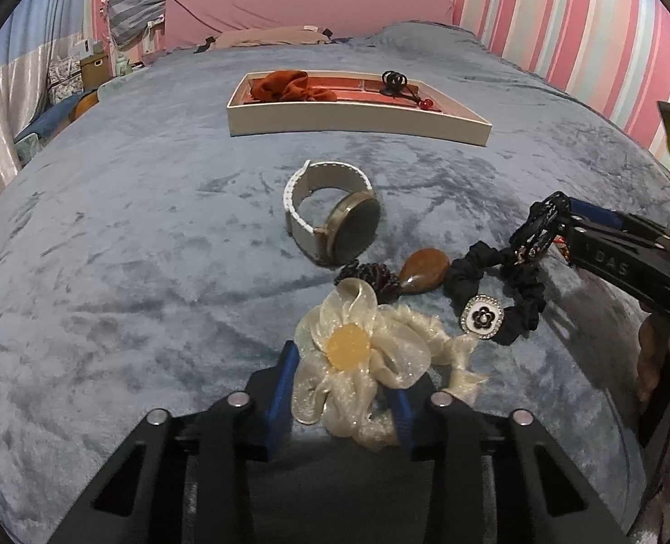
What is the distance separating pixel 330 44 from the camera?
1.153 metres

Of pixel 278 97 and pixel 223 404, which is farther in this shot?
pixel 278 97

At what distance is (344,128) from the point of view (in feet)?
0.910

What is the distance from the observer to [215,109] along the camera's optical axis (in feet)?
1.067

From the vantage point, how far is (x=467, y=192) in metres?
0.219

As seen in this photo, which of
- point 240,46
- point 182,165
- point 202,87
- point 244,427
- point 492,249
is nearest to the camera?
point 244,427

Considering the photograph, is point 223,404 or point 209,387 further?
point 209,387

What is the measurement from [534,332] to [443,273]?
0.071 metres

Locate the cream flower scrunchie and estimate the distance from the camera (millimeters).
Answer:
[361, 357], 100 millimeters

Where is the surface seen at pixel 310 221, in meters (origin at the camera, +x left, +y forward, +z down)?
(0.016, 0.178, -0.032)

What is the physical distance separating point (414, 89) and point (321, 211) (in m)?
0.447

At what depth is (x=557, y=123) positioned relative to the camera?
1.424ft

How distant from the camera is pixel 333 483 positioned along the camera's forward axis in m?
0.084

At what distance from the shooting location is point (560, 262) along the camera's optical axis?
18.5 centimetres

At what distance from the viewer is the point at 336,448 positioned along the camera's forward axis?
0.310ft

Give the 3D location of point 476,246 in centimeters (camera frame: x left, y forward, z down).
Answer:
(-8.6, 15.5, -1.5)

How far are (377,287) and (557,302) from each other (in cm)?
14.3

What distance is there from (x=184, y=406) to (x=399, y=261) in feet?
0.455
